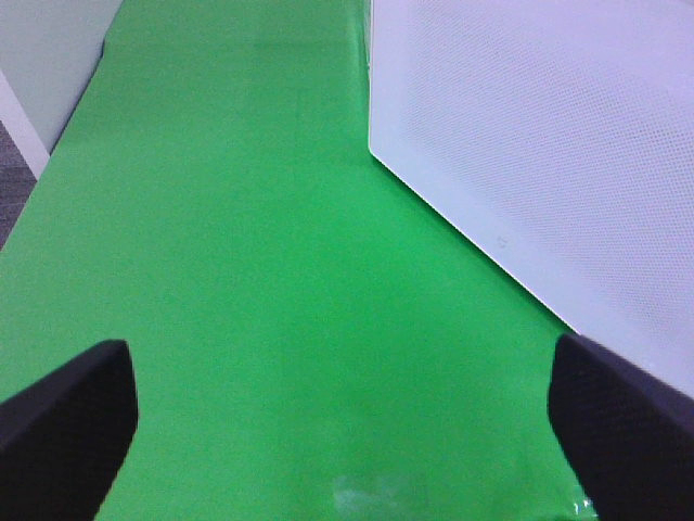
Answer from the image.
white dotted panel visible: Yes.
